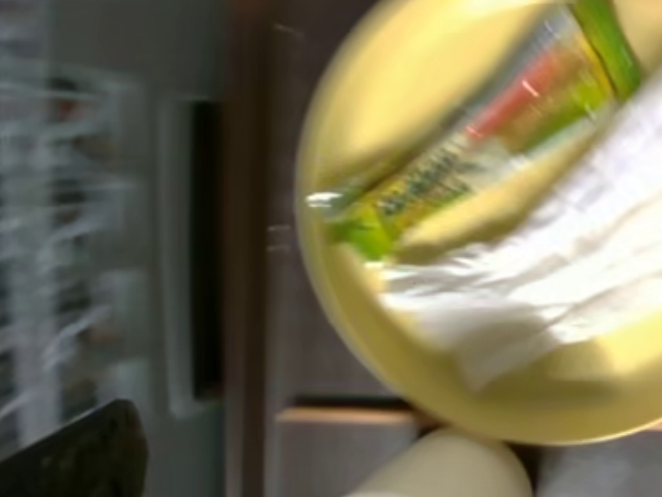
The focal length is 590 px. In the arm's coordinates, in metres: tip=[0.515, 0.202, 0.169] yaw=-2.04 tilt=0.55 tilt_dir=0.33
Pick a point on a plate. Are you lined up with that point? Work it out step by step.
Plate: at (555, 361)
Where the gripper would land: (561, 307)
Offset right in the picture ≈ -0.003 m
Offset up in the picture ≈ -0.024 m
Picture right, in the arm's axes = (cos(yaw), sin(yaw)) = (cos(-2.04), sin(-2.04)) = (-0.452, -0.892)
Picture up, in the arm's axes = (-sin(yaw), cos(yaw)) = (0.892, -0.452)
Move = offset right × picture right + offset up × picture up = -0.003 × (-0.452, -0.892) + (-0.024) × (0.892, -0.452) = (-0.020, 0.014) m
Goal = tip + move = (0.515, 0.202) + (-0.020, 0.014) = (0.495, 0.216) m
Length of the move = √((-0.020)² + 0.014²) = 0.024 m
Lined up (within 0.02 m)? 0.024 ≥ 0.02, so no
